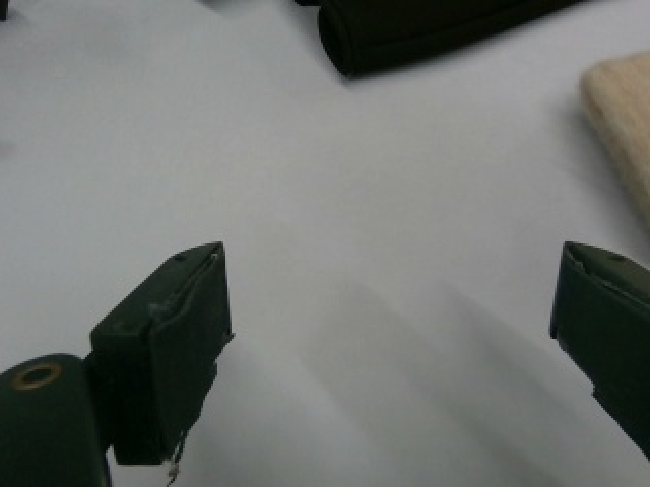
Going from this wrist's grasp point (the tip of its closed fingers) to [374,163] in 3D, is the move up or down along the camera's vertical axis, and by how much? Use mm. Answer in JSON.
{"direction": "up", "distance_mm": 35}

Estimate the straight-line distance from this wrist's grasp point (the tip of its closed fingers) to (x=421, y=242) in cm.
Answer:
3.0

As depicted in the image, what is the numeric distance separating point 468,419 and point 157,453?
78 millimetres

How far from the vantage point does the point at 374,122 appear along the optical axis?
16.4cm

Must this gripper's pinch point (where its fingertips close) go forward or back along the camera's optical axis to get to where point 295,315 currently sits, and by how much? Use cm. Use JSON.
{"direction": "forward", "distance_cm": 1.9}

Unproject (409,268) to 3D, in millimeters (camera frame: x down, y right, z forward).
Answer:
(8, 26, 134)

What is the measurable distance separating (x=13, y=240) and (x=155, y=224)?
0.05m

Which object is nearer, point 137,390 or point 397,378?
point 137,390

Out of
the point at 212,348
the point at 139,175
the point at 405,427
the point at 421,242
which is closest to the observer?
the point at 212,348

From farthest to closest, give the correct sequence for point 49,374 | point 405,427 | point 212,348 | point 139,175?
point 139,175, point 405,427, point 212,348, point 49,374

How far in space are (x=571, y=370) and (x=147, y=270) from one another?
0.423ft

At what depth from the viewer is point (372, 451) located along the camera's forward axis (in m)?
0.11

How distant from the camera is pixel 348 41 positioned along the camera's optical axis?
163 millimetres

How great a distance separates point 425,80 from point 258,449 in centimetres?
14.3

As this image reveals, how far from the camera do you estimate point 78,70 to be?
19.8 cm

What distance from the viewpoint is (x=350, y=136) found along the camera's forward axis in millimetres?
162

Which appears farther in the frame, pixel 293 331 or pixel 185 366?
pixel 293 331

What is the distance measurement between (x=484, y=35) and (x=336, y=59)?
0.201 feet

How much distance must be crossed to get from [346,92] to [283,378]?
11.1 centimetres

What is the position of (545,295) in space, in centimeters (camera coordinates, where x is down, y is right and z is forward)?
(1.5, 6.4, 12.4)

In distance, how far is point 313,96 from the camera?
0.572ft

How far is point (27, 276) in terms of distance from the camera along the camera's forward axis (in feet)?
0.49

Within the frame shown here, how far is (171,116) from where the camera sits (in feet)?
0.58

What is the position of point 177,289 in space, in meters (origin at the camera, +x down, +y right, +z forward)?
(0.008, -0.025, 0.076)

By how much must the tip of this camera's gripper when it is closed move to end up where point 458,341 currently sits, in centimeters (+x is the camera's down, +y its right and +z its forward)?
(2.1, 2.1, 1.0)

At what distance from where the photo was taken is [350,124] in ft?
0.54

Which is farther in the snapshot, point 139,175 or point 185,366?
point 139,175
